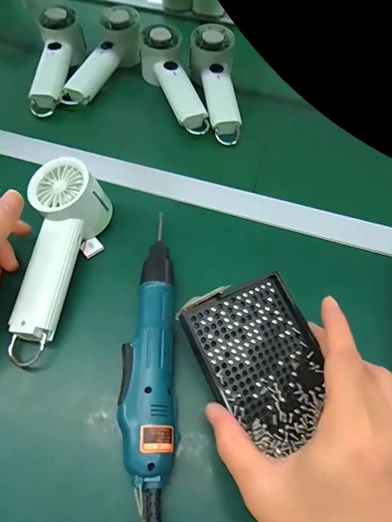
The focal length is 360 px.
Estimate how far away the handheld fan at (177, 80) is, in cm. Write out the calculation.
Opposite edges: (155, 24), (192, 134)
Actual span ~ 16.8 cm
Span in the image = sqrt((192 - 155)**2 + (134 - 24)**2) = 116 px
Distance = focal length * actual span / span in the image = 360 * 16.8 / 116 = 52.1 cm
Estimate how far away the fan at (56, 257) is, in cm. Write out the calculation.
Opposite edges: (64, 156), (35, 363)
Actual span ~ 20.3 cm
Span in the image = sqrt((64 - 35)**2 + (363 - 156)**2) = 209 px
Distance = focal length * actual span / span in the image = 360 * 20.3 / 209 = 35.0 cm
